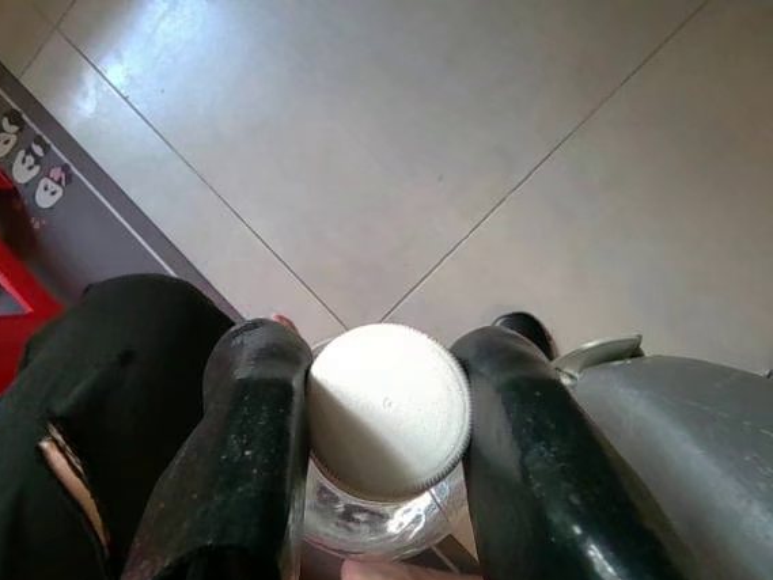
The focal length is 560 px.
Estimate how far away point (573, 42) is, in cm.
59.8
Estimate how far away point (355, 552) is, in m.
0.117
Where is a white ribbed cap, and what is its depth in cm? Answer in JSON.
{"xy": [387, 390], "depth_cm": 8.4}
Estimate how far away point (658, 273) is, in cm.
59.3
